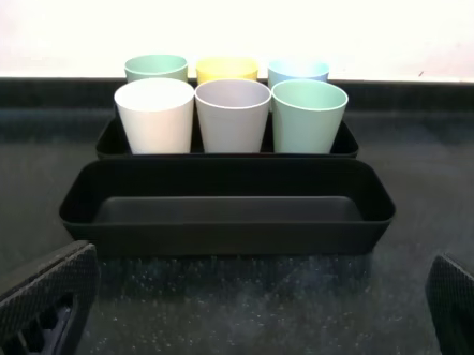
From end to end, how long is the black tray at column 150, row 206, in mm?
267
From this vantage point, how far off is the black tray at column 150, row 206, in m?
0.334
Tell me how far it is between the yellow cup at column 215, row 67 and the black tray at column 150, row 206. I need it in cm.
20.5
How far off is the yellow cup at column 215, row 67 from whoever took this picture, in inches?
17.5
